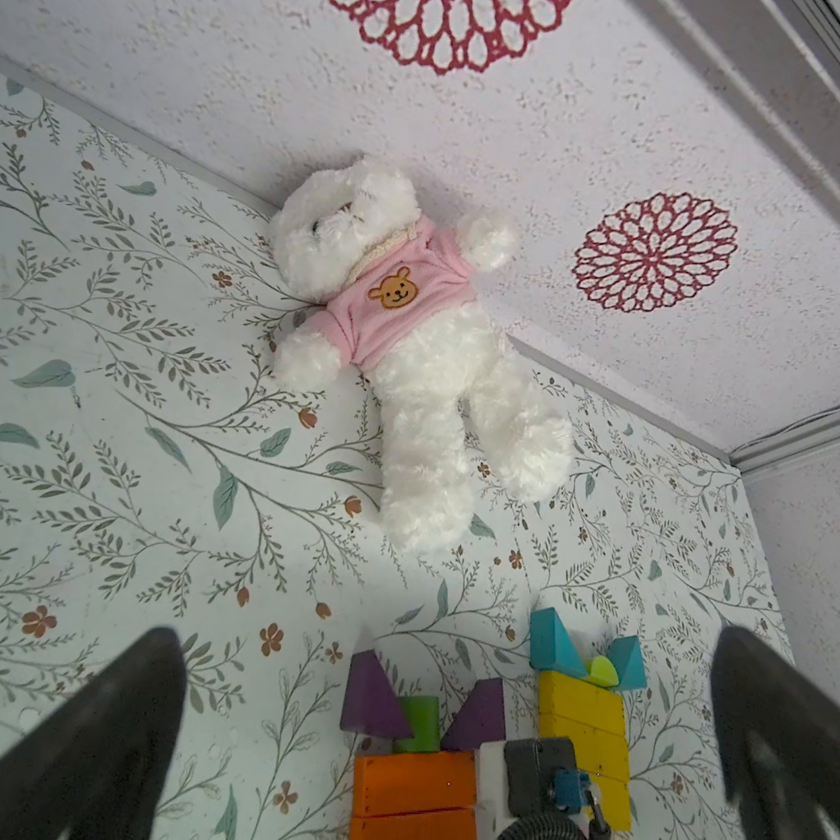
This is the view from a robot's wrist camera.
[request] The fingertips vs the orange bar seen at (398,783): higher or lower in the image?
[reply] In the image, the fingertips appear higher than the orange bar seen at (398,783).
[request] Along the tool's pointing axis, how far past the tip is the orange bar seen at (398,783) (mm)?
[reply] About 130 mm, forward only.
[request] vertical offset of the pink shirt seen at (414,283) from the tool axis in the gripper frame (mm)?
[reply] It's 73 mm down.
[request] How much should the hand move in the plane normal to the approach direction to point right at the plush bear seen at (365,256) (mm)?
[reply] Go 73 mm left and 54 mm down.
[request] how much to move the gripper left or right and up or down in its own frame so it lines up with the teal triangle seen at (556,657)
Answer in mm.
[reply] Move 81 mm right and 327 mm down.
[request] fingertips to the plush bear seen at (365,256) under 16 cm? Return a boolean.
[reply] False
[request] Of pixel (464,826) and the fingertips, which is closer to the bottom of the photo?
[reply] Pixel (464,826) is nearer the bottom of the photo than the fingertips.
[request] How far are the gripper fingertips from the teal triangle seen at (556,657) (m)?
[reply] 0.407 m from the fingertips.
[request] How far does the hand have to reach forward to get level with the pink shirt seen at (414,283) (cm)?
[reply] Around 35.6 cm forward.
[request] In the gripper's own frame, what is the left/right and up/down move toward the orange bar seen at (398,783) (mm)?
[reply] It's 36 mm left and 300 mm down in the gripper's frame.
